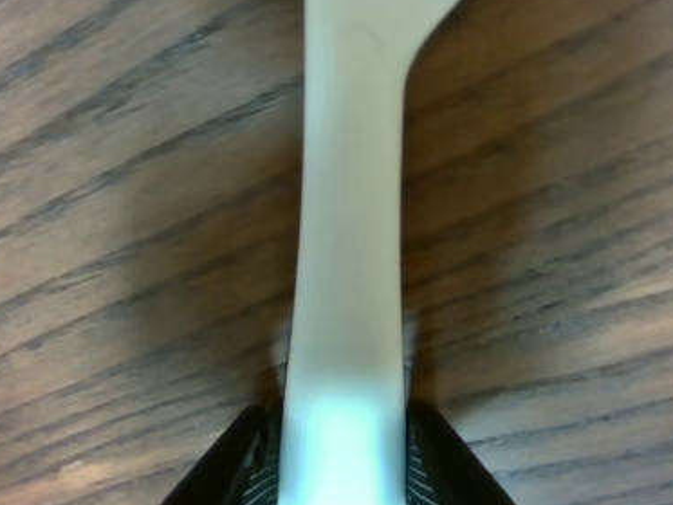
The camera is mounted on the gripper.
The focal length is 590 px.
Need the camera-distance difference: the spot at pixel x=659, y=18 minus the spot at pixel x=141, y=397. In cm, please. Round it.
-3cm
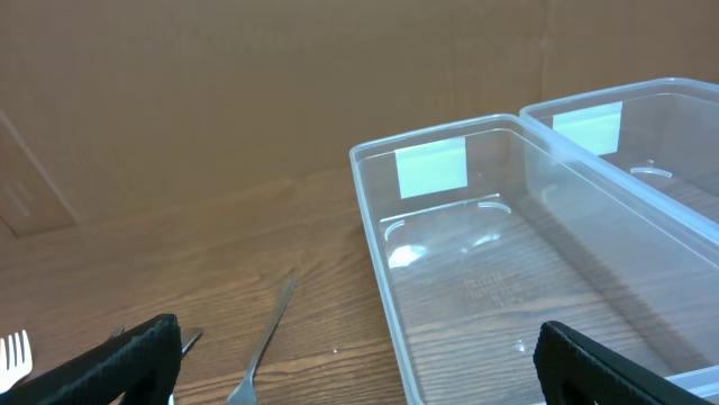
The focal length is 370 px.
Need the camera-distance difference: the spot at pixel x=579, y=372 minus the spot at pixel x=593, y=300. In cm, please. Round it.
-21cm
